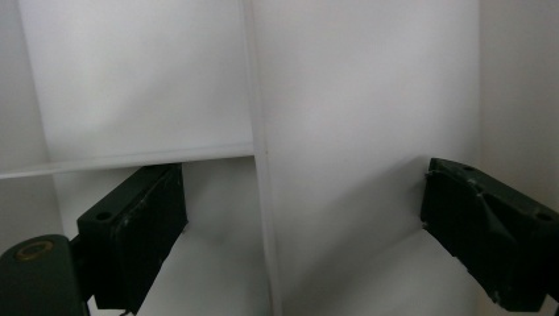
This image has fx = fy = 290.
- camera-to-point at 189,29 distance: 95 mm
- the point at 276,105-the point at 487,216 closer to camera: the point at 487,216
- the point at 75,92 depth (from camera): 98 mm
- Euclidean the point at 189,29–the point at 282,67: 34 mm
